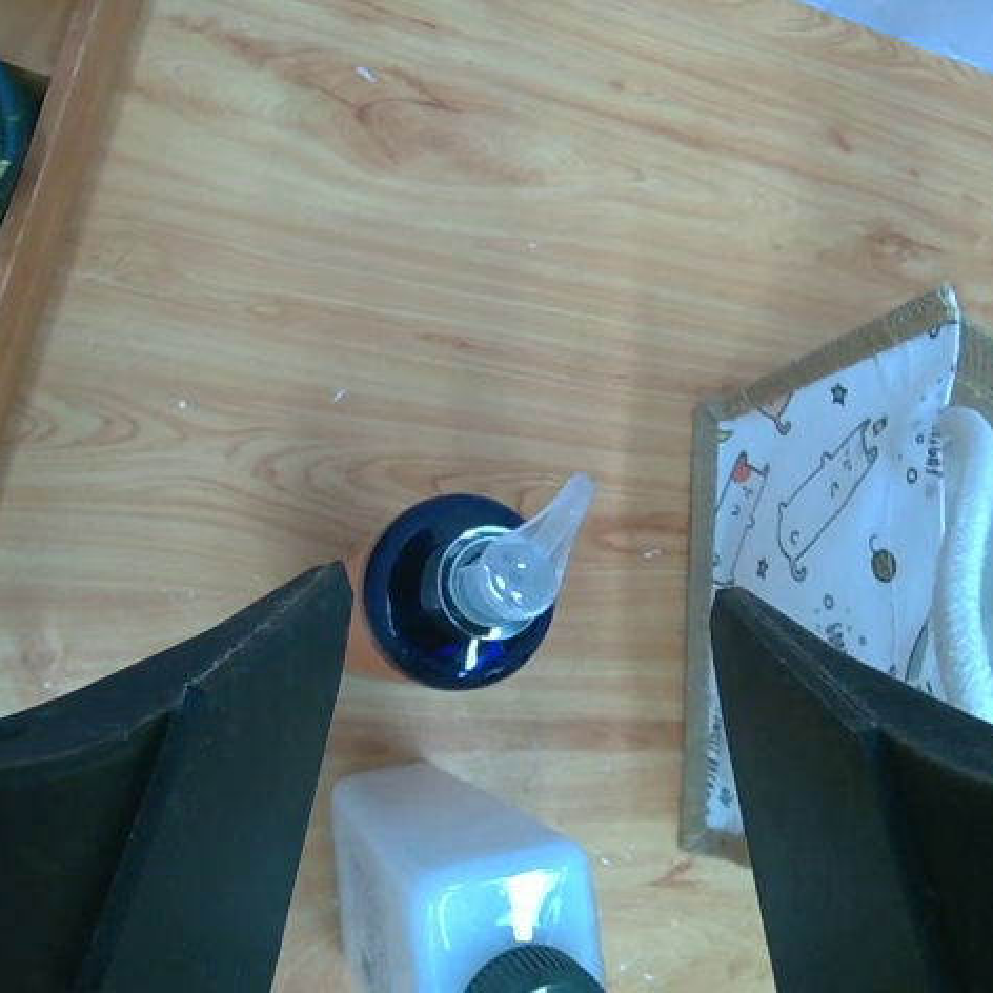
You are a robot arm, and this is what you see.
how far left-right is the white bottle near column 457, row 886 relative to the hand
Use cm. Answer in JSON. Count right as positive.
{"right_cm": -1.6}
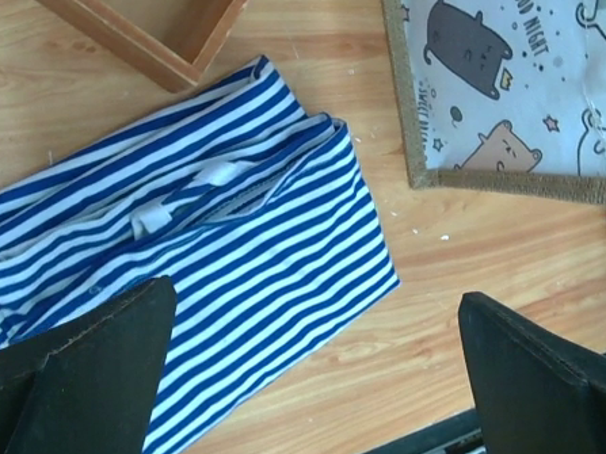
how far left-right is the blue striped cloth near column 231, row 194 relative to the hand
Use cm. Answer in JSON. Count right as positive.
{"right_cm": -4.4}
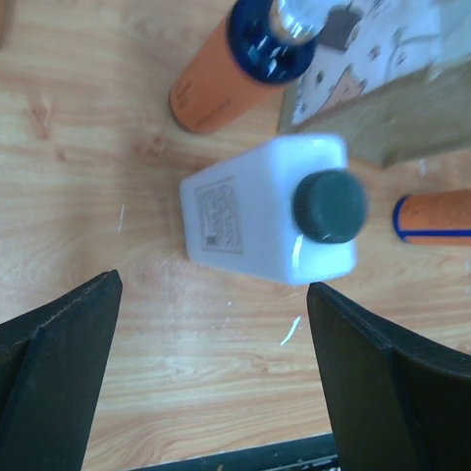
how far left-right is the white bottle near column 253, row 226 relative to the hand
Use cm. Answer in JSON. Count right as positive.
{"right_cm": 2.1}
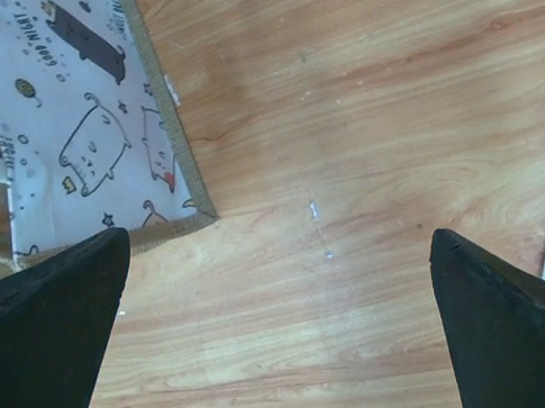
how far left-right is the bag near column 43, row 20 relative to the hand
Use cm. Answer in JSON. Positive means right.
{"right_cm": -14.7}
